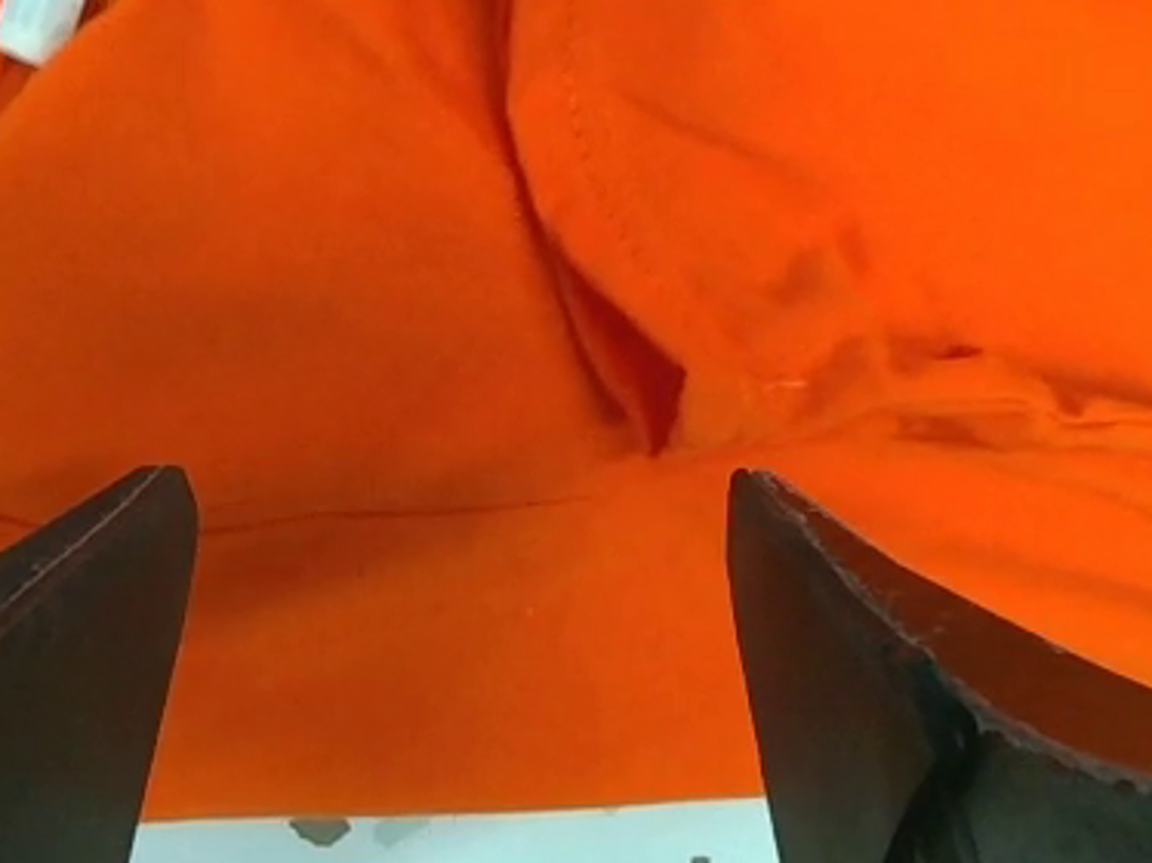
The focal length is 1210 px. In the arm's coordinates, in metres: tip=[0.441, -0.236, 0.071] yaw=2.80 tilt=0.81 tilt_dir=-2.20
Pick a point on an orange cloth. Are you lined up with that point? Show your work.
Orange cloth: pixel (854, 23)
Going straight down, the gripper lands at: (375, 420)
Gap right in the image ≈ 0.092 m
Gap up in the image ≈ 0.070 m
Image right, in the arm's axes = (cos(yaw), sin(yaw)) = (cos(2.80), sin(2.80)) = (-0.942, 0.335)
Image up, in the arm's axes = (-sin(yaw), cos(yaw)) = (-0.335, -0.942)
Move = gap right × image right + gap up × image up = 0.092 × (-0.942, 0.335) + 0.070 × (-0.335, -0.942) = (-0.110, -0.035) m
New position = tip + move = (0.441, -0.236) + (-0.110, -0.035) = (0.331, -0.271) m
Distance to move = √((-0.110)² + (-0.035)²) = 0.115 m
Lined up (within 0.02 m)? 0.115 ≥ 0.02, so no
